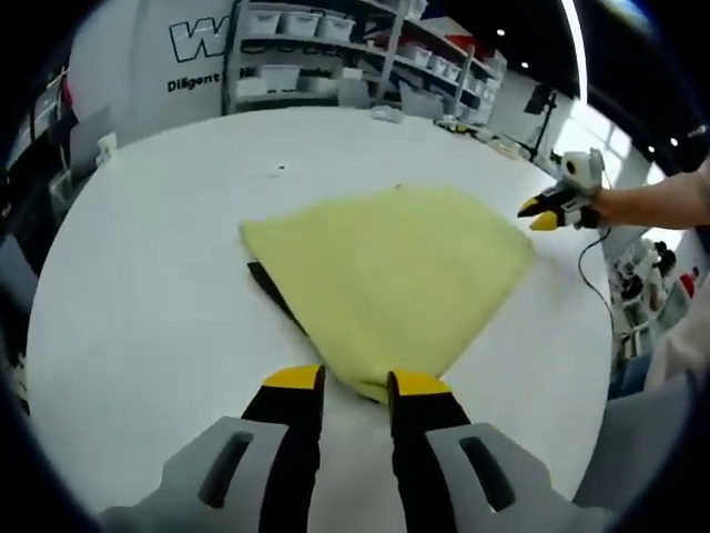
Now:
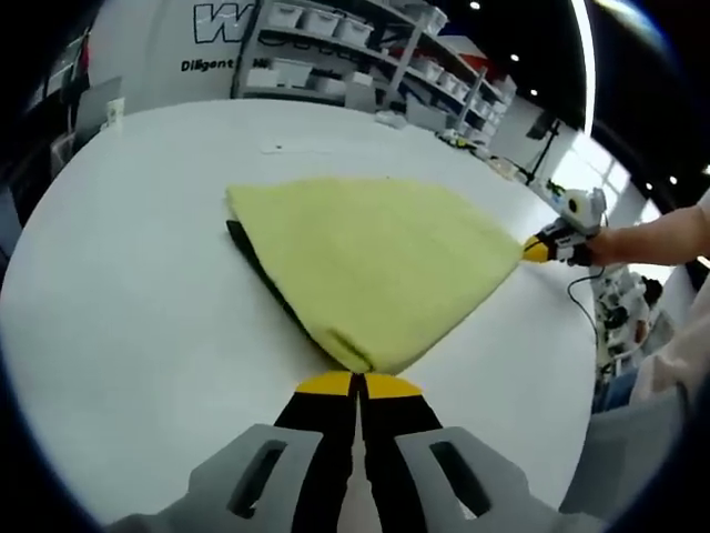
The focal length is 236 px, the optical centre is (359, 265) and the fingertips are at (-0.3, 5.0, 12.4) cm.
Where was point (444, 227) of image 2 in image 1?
[454, 233]
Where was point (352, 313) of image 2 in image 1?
[376, 344]
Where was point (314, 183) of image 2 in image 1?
[323, 208]
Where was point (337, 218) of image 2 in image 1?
[351, 244]
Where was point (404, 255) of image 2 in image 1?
[418, 274]
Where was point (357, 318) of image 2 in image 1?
[381, 347]
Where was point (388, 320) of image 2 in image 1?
[409, 344]
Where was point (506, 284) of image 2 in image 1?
[522, 281]
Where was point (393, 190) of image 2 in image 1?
[400, 200]
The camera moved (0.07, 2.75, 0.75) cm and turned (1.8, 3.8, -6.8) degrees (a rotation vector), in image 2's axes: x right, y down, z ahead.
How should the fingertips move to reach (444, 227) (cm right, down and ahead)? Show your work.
Same point in image 1: (454, 233)
Lens distortion: small
With the camera's turn undone = (454, 233) rotated by (-1.8, -3.8, 6.8) degrees = (439, 251)
Disparity in y = 251 - 227 = 24 px
Pixels from centre = 251 - 265 = -14 px
Depth = (focal length × move down - pixels from centre × move ahead) / disparity = (236 × 2.75 - (-14) × 0.75) / 24 = (649 - (-10.5)) / 24 = 659.5 / 24 = 27.5 cm
Right of the camera ≈ 10.4 cm
Down from the camera ≈ -4.8 cm
From the fingertips = (right, down, depth) - fingertips = (10.4, -4.8, 27.5) - (-0.3, 5.0, 12.4) = (10.7, -9.8, 15.1) cm
Between the fingers? no
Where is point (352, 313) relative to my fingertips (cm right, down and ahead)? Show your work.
Same point in image 1: (376, 344)
Lens distortion: small
With the camera's turn undone = (376, 344) rotated by (-1.8, -3.8, 6.8) degrees = (350, 353)
Disparity in y = 353 - 313 = 40 px
Pixels from centre = 353 - 265 = 88 px
Depth = (focal length × move down - pixels from centre × move ahead) / disparity = (236 × 2.75 - 88 × 0.75) / 40 = (649 - 66) / 40 = 583 / 40 = 14.6 cm
Right of the camera = (x - centre x) × depth / focal length = (352 - 359) × 14.6 / 236 = -0.4 cm
Down from the camera = (y - centre y) × depth / focal length = (313 - 265) × 14.6 / 236 = 3.0 cm
From the fingertips = (right, down, depth) - fingertips = (-0.4, 3.0, 14.6) - (-0.3, 5.0, 12.4) = (-0.1, -2.0, 2.2) cm
Between the fingers? no
